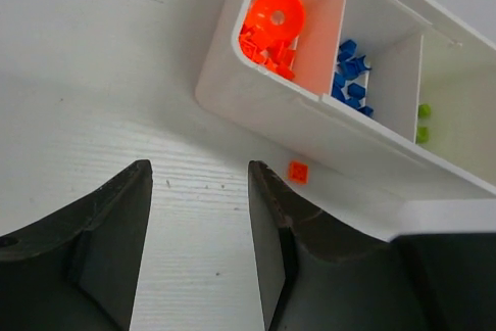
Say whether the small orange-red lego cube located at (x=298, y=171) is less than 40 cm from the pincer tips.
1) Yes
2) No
1) Yes
